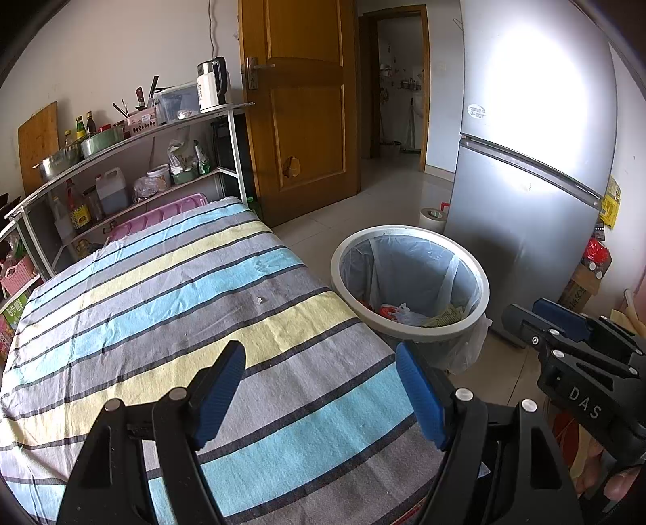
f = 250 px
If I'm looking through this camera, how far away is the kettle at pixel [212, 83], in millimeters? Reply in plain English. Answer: Close to 676 mm.
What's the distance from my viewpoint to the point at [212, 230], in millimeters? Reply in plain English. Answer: Approximately 376 mm.
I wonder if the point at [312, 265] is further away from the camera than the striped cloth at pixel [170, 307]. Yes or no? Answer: Yes
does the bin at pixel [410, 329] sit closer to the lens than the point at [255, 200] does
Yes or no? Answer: Yes
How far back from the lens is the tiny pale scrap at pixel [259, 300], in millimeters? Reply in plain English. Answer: Estimated at 251 mm.
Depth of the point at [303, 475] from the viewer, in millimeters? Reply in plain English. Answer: Depth: 122 mm.
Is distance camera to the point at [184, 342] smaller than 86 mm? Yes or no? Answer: No
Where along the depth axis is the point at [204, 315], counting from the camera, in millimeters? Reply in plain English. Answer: 234 mm.
